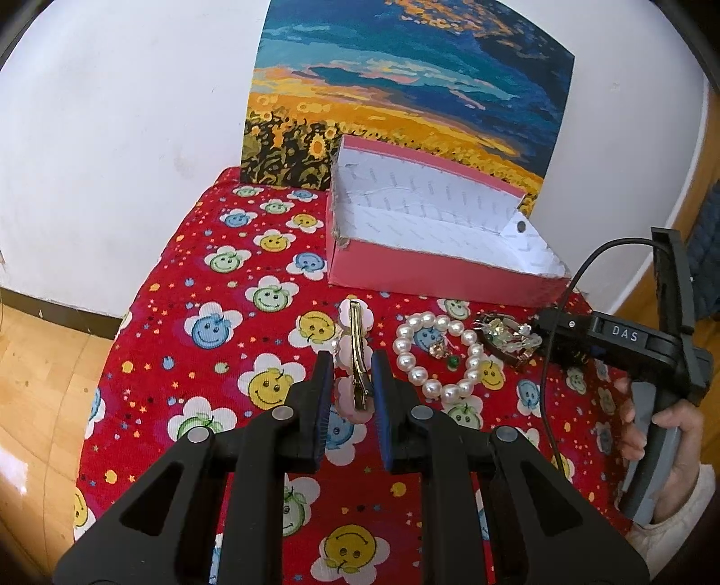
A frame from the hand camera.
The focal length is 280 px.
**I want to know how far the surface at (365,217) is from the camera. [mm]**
330 mm

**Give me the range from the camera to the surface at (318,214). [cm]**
31.6 cm

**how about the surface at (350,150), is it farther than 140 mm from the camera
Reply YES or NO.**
YES

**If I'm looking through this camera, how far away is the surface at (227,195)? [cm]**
31.2 cm

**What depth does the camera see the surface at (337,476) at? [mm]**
123 mm

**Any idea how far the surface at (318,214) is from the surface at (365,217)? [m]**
0.057 m

